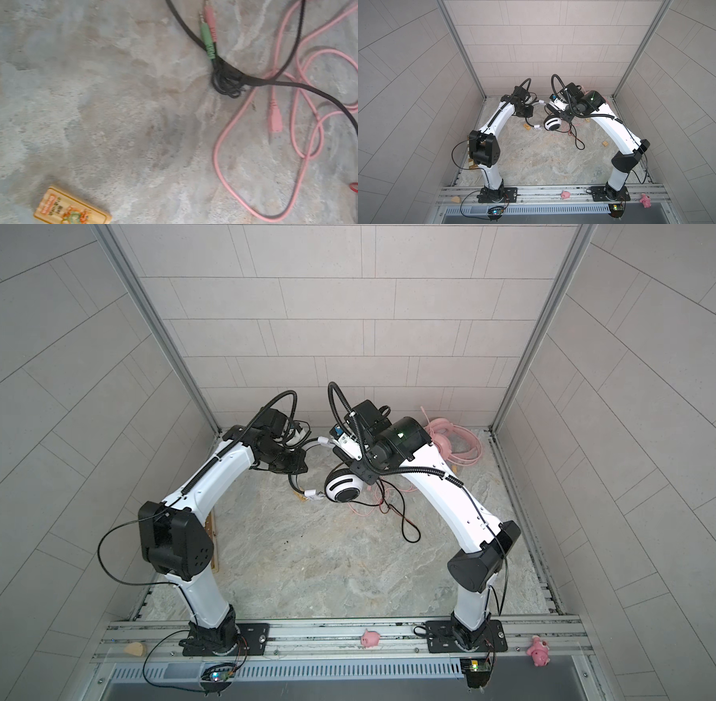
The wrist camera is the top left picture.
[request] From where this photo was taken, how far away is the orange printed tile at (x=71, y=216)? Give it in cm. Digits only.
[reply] 22.1
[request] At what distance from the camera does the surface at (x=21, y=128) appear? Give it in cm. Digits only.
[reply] 23.6
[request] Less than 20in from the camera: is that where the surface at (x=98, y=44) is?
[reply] Yep
